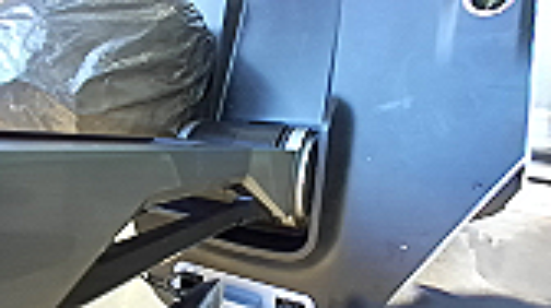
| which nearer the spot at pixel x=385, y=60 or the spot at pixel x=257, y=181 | spot at pixel x=257, y=181 |
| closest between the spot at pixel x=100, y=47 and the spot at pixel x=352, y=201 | spot at pixel x=100, y=47 |
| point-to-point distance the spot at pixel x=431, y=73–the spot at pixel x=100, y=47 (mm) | 378 |
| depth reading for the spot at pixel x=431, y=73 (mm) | 372 |
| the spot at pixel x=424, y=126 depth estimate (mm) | 367 |
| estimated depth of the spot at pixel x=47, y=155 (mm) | 112 |
